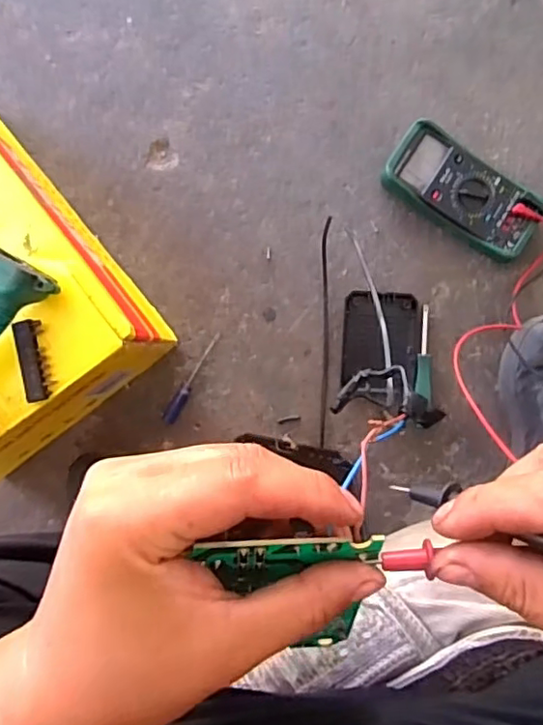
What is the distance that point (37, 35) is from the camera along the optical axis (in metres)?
0.754

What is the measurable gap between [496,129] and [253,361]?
44.5cm

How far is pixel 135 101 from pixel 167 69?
6.0 cm

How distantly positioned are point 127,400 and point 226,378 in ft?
0.418

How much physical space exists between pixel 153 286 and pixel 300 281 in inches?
7.45

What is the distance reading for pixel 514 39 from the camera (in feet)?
2.320

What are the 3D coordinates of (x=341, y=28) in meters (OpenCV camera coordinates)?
(0.098, -0.454, 0.727)

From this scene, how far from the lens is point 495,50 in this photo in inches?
27.87

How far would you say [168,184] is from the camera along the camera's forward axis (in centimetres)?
74.6

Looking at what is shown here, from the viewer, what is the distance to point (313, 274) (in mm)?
733

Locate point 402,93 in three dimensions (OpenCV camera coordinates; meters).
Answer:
(0.179, -0.366, 0.724)

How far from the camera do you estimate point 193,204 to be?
745 mm

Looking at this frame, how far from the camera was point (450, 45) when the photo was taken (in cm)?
71.8

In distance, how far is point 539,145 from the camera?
71.3 centimetres

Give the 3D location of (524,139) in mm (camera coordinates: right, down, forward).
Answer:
(342, -304, 715)

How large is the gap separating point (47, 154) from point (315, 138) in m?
0.345

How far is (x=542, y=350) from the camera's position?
2.143 feet

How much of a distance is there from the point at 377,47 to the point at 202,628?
0.754 metres
